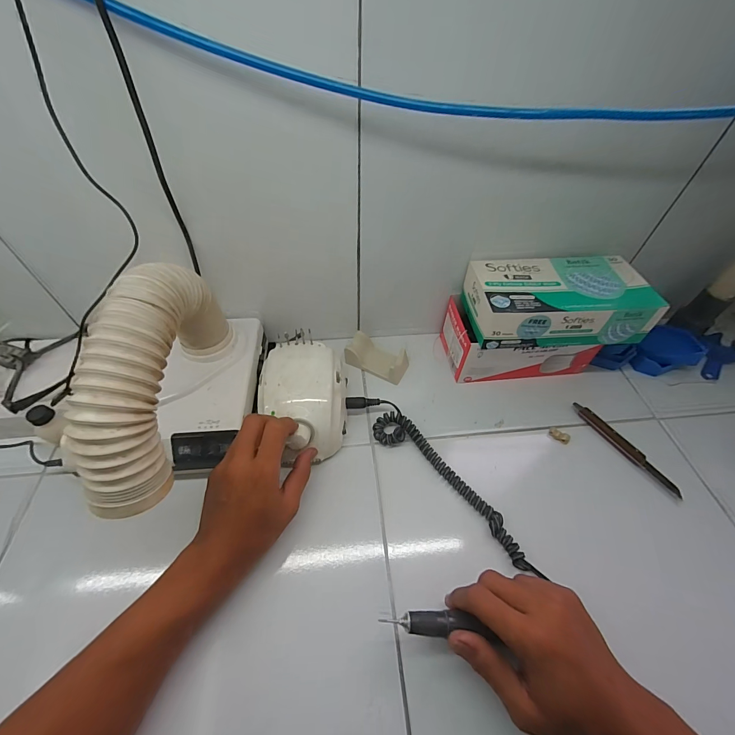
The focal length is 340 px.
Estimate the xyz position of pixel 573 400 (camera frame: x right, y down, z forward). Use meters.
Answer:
(0.294, 0.047, 0.483)

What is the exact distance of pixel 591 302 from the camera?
402mm

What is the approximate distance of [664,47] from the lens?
0.373 m

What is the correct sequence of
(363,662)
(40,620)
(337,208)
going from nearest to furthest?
(363,662) → (337,208) → (40,620)

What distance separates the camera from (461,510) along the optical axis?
0.391 meters

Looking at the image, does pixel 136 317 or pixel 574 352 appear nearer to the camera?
pixel 136 317

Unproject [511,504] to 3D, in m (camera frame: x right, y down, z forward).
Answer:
(0.269, 0.256, 0.634)

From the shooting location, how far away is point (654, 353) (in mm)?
515

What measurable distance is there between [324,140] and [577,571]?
2.283ft

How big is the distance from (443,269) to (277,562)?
1.381ft

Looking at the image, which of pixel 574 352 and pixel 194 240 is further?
pixel 574 352

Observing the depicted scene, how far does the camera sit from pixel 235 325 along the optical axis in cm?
46.0

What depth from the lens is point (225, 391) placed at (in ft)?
1.350

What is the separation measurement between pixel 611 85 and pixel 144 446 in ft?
2.150

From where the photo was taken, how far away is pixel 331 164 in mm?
357

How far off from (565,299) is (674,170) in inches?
8.23

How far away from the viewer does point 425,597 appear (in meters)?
0.336

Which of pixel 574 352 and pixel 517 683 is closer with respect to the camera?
pixel 517 683

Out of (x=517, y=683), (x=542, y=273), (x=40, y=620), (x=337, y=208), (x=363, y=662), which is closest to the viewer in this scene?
(x=517, y=683)

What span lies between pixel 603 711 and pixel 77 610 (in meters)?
0.713

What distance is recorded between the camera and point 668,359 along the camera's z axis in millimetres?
512

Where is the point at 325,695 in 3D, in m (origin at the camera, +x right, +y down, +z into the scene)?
(-0.038, 0.291, 0.300)

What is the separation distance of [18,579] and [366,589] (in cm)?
51.1
